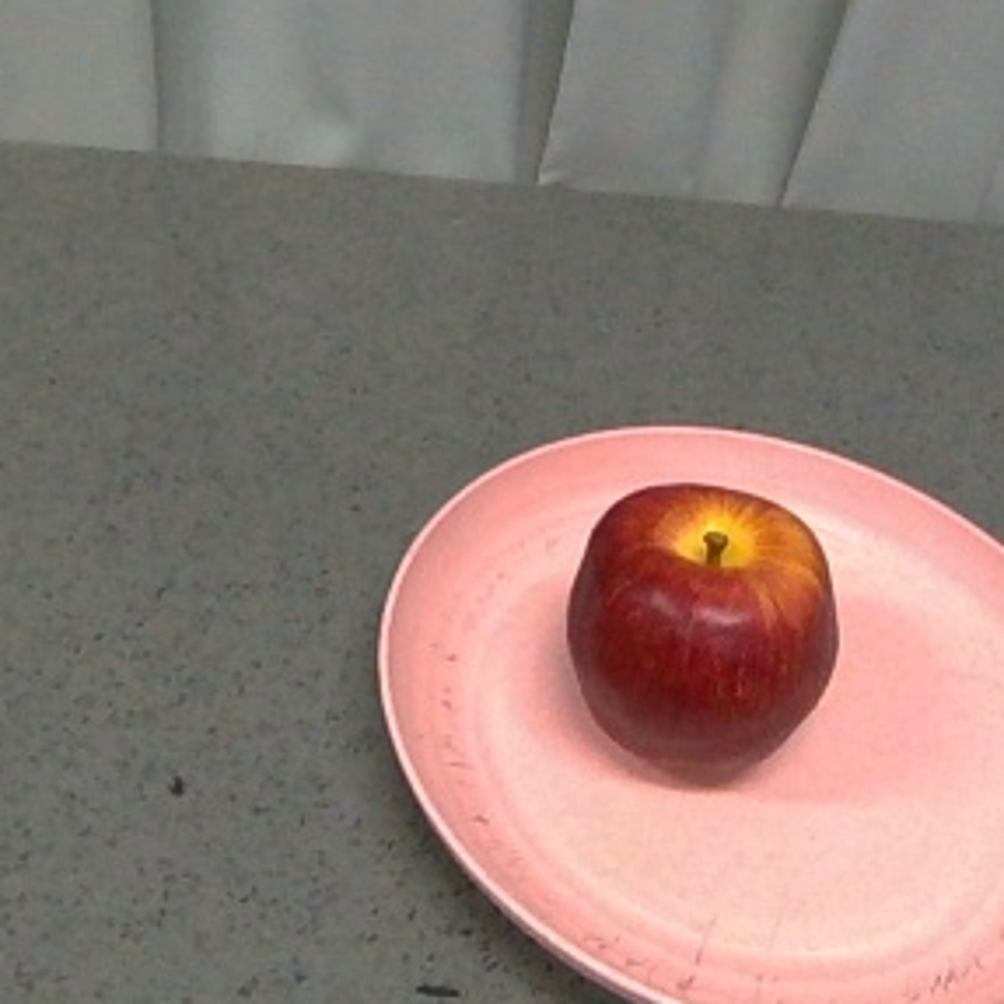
The z-distance from the camera to the apple near 701,624 is 37.5 cm.
Edge to edge, the apple near 701,624 spans 7.4 cm.
The distance from the camera to the plate near 967,841 is 40.0 cm.
